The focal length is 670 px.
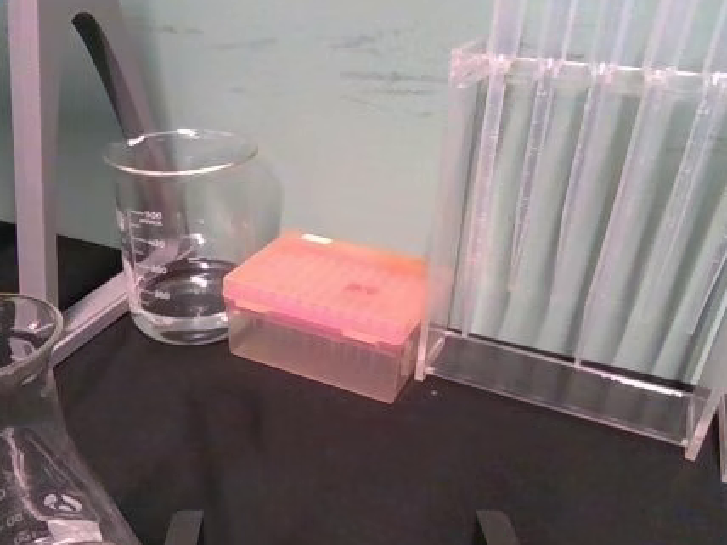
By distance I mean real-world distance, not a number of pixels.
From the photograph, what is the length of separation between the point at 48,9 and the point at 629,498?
0.39 m

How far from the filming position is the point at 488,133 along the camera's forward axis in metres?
0.39

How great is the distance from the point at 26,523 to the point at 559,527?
231mm

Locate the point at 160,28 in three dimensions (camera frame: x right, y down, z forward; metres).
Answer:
(-0.137, -0.164, 0.451)

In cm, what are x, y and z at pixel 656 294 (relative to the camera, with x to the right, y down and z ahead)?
(16.7, 1.3, 39.7)

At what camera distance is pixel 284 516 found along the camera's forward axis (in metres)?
0.30

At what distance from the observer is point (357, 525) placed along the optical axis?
0.30m

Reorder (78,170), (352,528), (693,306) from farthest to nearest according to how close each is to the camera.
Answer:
(78,170), (693,306), (352,528)

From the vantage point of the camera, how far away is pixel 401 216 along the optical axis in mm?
440

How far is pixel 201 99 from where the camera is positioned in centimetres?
46.1

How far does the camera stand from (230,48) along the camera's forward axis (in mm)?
437

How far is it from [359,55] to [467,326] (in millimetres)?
183

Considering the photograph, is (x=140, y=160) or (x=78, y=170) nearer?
(x=140, y=160)

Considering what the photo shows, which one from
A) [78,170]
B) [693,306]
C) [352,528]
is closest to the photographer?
[352,528]

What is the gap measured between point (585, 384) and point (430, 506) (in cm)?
14.2

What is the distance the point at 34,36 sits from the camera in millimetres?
344

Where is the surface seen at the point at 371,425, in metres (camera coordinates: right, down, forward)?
(0.004, 0.084, 0.364)

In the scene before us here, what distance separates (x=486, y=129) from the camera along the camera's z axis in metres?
0.39

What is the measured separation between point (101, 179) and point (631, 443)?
42.2 centimetres

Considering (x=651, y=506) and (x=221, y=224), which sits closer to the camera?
(x=651, y=506)

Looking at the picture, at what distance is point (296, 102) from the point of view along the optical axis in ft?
1.43

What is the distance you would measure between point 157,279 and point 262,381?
0.09 m

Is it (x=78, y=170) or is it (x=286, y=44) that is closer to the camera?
(x=286, y=44)
